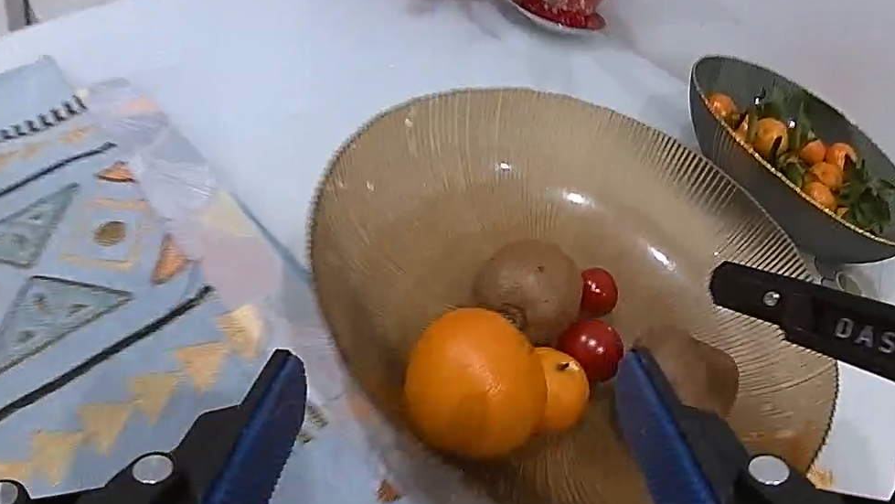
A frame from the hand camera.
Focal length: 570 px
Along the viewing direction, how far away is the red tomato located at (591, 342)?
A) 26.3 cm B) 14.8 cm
A) 26.3 cm
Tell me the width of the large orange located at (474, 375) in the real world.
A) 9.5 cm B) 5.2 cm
B) 5.2 cm
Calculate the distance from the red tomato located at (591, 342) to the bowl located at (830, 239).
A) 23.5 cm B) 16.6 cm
A) 23.5 cm
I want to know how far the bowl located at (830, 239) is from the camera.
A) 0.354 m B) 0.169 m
A) 0.354 m
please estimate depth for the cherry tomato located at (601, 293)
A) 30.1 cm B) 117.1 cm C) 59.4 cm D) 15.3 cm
A) 30.1 cm
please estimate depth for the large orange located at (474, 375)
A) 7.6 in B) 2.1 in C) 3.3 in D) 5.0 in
A) 7.6 in
